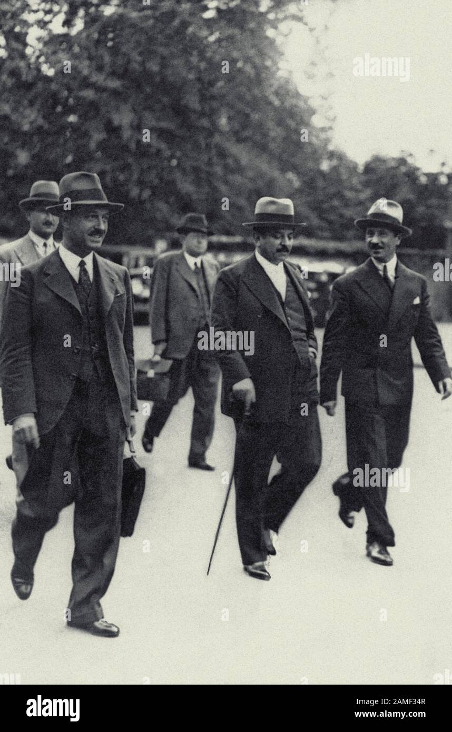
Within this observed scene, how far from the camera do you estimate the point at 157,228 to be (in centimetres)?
2331

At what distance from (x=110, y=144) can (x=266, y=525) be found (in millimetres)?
15203

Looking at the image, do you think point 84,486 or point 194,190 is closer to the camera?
point 84,486

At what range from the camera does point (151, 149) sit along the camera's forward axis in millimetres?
20391

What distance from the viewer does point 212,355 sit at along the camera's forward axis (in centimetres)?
877

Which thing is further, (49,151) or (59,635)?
(49,151)

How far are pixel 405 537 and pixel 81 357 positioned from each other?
280cm

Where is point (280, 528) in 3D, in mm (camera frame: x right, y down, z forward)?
(347, 1034, 6637)

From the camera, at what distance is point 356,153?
2703 centimetres

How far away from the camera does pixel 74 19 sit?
19734 millimetres

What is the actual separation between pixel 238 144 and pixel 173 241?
10.4 metres

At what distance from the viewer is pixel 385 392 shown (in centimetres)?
621

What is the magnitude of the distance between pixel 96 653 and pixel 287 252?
8.20 ft

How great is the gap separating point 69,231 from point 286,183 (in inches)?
798

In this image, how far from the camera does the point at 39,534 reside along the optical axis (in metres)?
5.07

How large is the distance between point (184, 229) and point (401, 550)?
13.3 ft

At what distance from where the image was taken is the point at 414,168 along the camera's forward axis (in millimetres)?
20219

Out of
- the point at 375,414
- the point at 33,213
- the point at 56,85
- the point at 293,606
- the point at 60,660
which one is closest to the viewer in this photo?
the point at 60,660

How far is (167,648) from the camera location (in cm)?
459

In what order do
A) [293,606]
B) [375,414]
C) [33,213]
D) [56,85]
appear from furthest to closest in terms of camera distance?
[56,85]
[33,213]
[375,414]
[293,606]

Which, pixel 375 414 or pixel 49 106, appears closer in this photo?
pixel 375 414

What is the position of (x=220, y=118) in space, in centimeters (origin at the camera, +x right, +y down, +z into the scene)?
(-10, -511, 2153)

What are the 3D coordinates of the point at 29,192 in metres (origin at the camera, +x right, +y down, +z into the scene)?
(-4.10, -3.61, 21.70)
